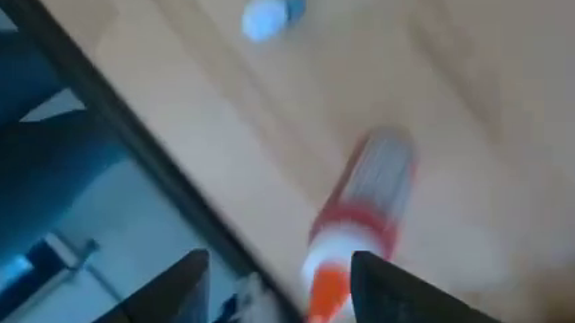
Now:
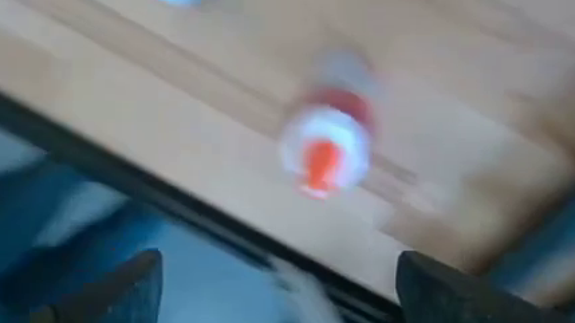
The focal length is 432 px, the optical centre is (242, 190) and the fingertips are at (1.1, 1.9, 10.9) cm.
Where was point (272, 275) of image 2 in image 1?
[239, 281]
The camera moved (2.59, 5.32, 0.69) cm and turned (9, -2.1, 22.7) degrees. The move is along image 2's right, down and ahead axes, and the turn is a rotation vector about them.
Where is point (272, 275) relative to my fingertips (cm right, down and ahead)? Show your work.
In image 1: (239, 281)
Lens distortion: small
Without the rotation = (239, 281) rotated by (-9, 2.1, -22.7) degrees = (305, 344)
Shift in y = 344 − 275 = 69 px
Pixels from centre = 344 − 190 = 154 px
Depth = (focal length × move down − pixels from centre × move ahead) / shift = (432 × 5.32 − 154 × 0.69) / 69 = (2298.24 − 106.26) / 69 = 2191.98 / 69 = 31.8 cm
Right of the camera = (x − centre x) × depth / focal length = (272 − 242) × 31.8 / 432 = 2.2 cm
Down from the camera = (y − centre y) × depth / focal length = (275 − 190) × 31.8 / 432 = 6.3 cm
Offset = (right, down, depth) − fingertips = (2.2, 6.3, 31.8) − (1.1, 1.9, 10.9) = (1.1, 4.4, 20.9) cm
If I closed now, would that point be between the fingertips? no
